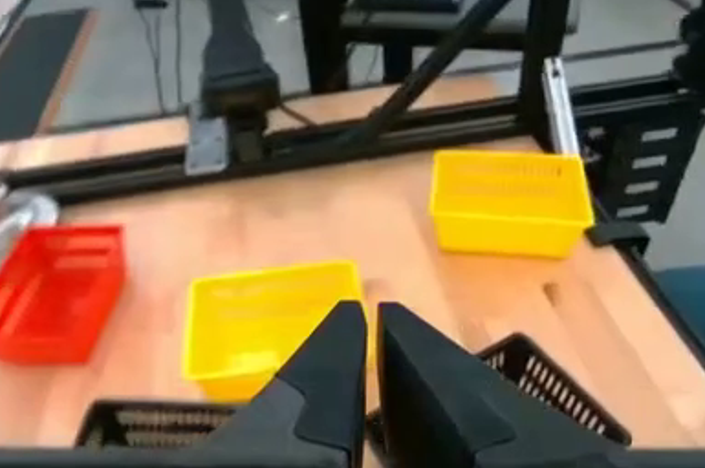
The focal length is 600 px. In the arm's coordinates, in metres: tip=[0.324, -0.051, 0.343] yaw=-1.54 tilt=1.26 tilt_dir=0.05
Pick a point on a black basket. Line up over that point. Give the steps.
Black basket: pixel (149, 425)
Going straight down, the gripper lands: below the image
Offset right in the image: about -0.167 m
Offset up in the image: about 0.199 m
Image right, in the arm's axes = (cos(yaw), sin(yaw)) = (cos(-1.54), sin(-1.54)) = (0.031, -1.000)
Image up, in the arm's axes = (-sin(yaw), cos(yaw)) = (1.000, 0.031)
Move = offset right * image right + offset up * image up = -0.167 * (0.031, -1.000) + 0.199 * (1.000, 0.031) = (0.194, 0.173) m
New position = tip + move = (0.324, -0.051) + (0.194, 0.173) = (0.518, 0.122) m
Length of the move = sqrt(0.194^2 + 0.173^2) = 0.260 m
Lined up before moving (within 0.02 m)? 0.260 >= 0.02, so no
